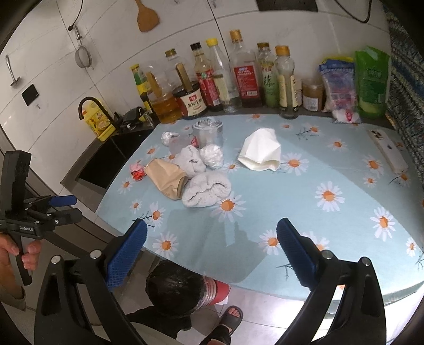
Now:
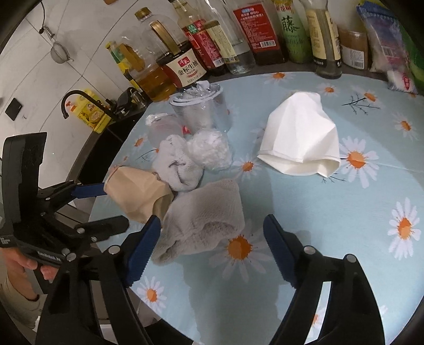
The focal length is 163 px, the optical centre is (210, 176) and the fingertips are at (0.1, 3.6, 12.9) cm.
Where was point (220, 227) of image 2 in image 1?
[220, 186]
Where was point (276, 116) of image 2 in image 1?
[248, 139]
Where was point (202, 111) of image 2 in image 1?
[209, 134]
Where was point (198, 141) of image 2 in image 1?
[208, 149]
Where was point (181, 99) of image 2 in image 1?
[199, 125]
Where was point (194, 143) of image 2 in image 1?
[205, 150]
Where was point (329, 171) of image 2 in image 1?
[275, 167]
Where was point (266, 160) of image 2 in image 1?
[242, 161]
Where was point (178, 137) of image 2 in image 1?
[193, 147]
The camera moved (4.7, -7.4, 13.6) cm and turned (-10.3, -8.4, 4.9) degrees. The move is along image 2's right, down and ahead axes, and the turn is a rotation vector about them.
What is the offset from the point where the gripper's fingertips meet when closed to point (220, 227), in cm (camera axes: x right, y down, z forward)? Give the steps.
Same point in image 1: (220, 186)
Lens distortion: small
Without the rotation = (220, 186) rotated by (10.3, 8.4, -4.9) degrees = (244, 155)
Disparity in y = 155 - 227 = -72 px
Pixels from centre = 155 - 176 = -21 px
Depth = (focal length * move down - pixels from centre * move ahead) / disparity = (163 * (-7.4) - (-21) * 13.6) / (-72) = (-1206.2 - (-285.6)) / (-72) = -920.6 / (-72) = 12.8 cm
Right of the camera = (x - centre x) * depth / focal length = (220 - 210) * 12.8 / 163 = 0.8 cm
Down from the camera = (y - centre y) * depth / focal length = (227 - 176) * 12.8 / 163 = 4.0 cm
Offset = (right, down, depth) - fingertips = (0.8, 4.0, 12.8) - (0.1, 3.6, 12.9) = (0.7, 0.4, -0.1) cm
Between the fingers? yes
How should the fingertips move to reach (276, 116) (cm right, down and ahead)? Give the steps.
Same point in image 1: (248, 139)
Lens distortion: too large to triangulate
Depth: about 13.4 cm
Right of the camera: about 6.1 cm
Down from the camera: about -5.5 cm
Offset = (right, down, depth) - fingertips = (6.1, -5.5, 13.4) - (0.1, 3.6, 12.9) = (6.0, -9.1, 0.5) cm
Between the fingers? no
